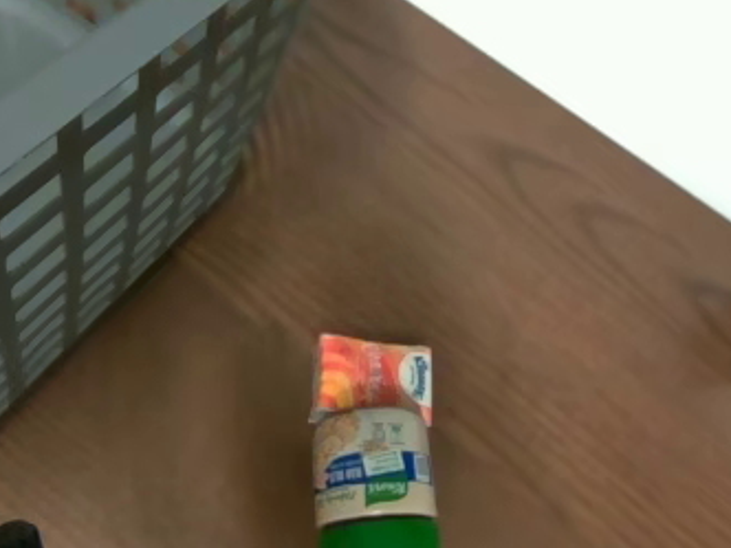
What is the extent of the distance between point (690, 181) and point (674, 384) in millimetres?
207

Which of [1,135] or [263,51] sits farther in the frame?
[263,51]

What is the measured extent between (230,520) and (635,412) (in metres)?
0.302

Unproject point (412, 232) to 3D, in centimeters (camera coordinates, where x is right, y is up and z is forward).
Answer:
(3.6, 3.1, 53.8)

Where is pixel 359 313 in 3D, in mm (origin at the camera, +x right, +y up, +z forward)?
(-3, -27, 491)

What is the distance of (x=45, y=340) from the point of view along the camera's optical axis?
33.4 cm

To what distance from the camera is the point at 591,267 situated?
1.883 feet

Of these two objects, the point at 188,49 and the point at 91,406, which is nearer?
the point at 188,49

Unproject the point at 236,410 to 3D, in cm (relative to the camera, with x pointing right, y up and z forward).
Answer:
(-7.8, -8.3, 43.5)

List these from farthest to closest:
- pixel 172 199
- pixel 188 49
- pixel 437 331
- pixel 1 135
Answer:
pixel 437 331 → pixel 172 199 → pixel 188 49 → pixel 1 135

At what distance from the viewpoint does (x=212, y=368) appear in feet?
1.454

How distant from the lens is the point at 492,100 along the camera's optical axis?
24.93 inches

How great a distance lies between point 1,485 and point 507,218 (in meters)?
0.395

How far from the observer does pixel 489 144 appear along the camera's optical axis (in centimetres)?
60.7

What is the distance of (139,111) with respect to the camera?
9.99 inches

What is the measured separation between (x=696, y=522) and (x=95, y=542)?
39.5cm

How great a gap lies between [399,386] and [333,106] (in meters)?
0.249

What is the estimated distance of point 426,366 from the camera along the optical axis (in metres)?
0.453

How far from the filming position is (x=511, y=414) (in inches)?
19.19

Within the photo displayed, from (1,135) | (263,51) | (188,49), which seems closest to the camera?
(1,135)

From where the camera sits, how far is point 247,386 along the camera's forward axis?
0.444 m

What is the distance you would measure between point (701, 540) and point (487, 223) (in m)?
0.277

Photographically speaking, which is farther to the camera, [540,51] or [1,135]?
[540,51]
